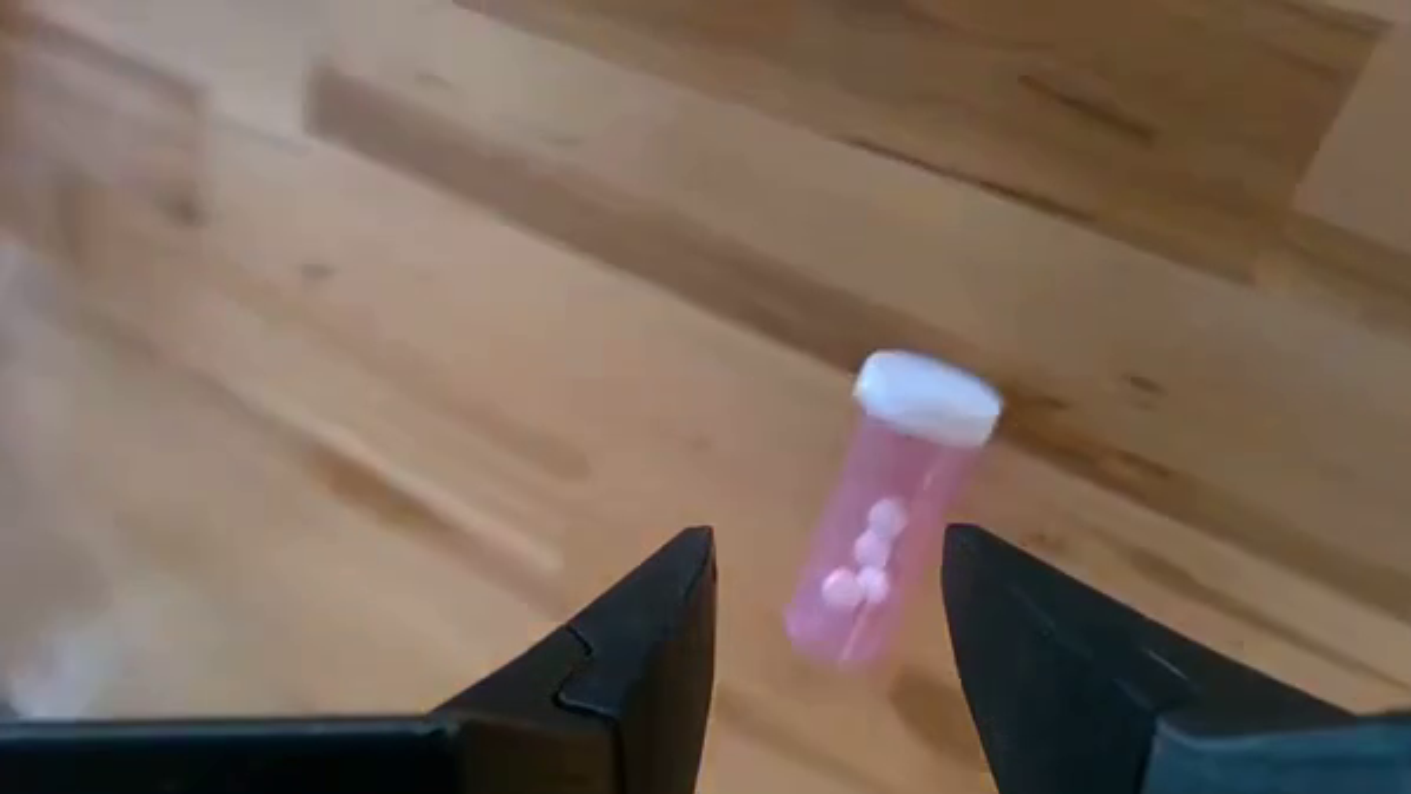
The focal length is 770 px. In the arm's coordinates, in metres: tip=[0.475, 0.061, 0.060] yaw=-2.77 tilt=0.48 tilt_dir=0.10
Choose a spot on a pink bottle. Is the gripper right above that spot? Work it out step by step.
Pink bottle: at (929, 404)
Going straight down, the gripper lands at: (943, 456)
Offset right in the image ≈ -0.002 m
Offset up in the image ≈ 0.012 m
Image right, in the arm's axes = (cos(yaw), sin(yaw)) = (cos(-2.77), sin(-2.77)) = (-0.932, -0.363)
Image up, in the arm's axes = (-sin(yaw), cos(yaw)) = (0.363, -0.932)
Move = offset right · image right + offset up · image up = -0.002 · (-0.932, -0.363) + 0.012 · (0.363, -0.932) = (0.006, -0.010) m
Goal = tip + move = (0.475, 0.061) + (0.006, -0.010) = (0.481, 0.051) m
Length of the move = √(0.006² + (-0.010)²) = 0.012 m
Lined up (within 0.02 m)? 0.012 < 0.02, so yes
